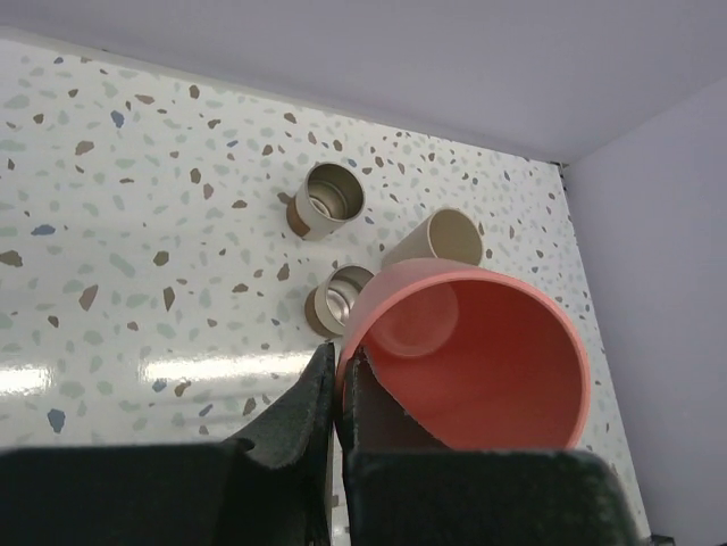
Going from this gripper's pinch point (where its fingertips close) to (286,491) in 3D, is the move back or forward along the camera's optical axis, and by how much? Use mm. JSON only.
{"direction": "back", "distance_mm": 102}

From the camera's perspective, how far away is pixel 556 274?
82.2 cm

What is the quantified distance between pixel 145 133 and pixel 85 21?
0.441ft

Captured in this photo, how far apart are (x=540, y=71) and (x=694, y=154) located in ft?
1.11

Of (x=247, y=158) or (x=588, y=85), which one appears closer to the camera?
(x=247, y=158)

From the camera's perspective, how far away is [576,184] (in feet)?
3.13

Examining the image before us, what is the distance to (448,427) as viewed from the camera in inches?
6.72

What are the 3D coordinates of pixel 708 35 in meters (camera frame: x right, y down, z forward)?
(0.484, -0.345, 0.630)

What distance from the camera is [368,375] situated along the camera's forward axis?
0.363 ft

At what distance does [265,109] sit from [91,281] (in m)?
0.32

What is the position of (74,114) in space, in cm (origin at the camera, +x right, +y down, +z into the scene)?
(-32.6, -17.8, 48.1)

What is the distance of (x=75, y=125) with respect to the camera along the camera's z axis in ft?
1.57

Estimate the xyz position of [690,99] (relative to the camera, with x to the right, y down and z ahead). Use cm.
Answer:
(56.1, -31.1, 76.9)

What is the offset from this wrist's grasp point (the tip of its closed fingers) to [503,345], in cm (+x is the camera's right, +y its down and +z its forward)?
(6.0, 0.2, 2.3)

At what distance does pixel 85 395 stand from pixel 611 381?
829 mm

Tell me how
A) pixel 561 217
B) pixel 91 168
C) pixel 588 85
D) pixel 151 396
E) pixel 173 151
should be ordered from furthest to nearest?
pixel 561 217
pixel 588 85
pixel 173 151
pixel 91 168
pixel 151 396

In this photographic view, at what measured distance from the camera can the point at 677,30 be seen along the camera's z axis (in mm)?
613

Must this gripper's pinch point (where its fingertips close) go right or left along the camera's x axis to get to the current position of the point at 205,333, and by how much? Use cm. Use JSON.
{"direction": "left", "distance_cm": 17.4}

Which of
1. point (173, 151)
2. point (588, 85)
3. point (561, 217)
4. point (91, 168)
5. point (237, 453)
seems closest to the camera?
point (237, 453)

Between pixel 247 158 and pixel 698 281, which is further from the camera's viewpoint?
pixel 698 281

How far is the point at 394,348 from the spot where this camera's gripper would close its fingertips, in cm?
6.2

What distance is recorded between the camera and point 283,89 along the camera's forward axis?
2.054ft

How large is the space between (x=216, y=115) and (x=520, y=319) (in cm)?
53.0

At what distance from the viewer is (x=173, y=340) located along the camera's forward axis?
1.529 ft

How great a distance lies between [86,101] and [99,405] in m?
0.33

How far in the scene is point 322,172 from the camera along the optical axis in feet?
1.79

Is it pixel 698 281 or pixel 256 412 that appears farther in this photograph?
pixel 698 281
